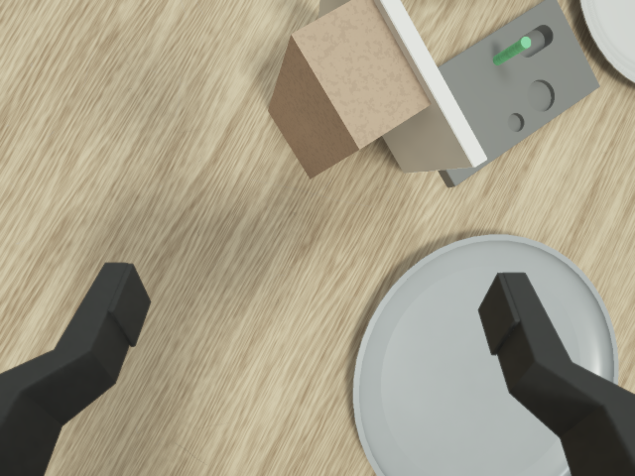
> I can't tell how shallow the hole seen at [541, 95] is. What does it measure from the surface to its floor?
0.4 cm
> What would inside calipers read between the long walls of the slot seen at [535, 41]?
1.6 cm
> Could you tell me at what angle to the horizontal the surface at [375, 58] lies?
0°
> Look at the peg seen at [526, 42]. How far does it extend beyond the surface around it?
3.0 cm
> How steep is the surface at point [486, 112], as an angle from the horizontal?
0°
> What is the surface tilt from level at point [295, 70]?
90°
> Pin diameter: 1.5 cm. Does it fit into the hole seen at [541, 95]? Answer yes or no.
Yes
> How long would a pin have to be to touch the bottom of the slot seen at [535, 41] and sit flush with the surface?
0.9 cm
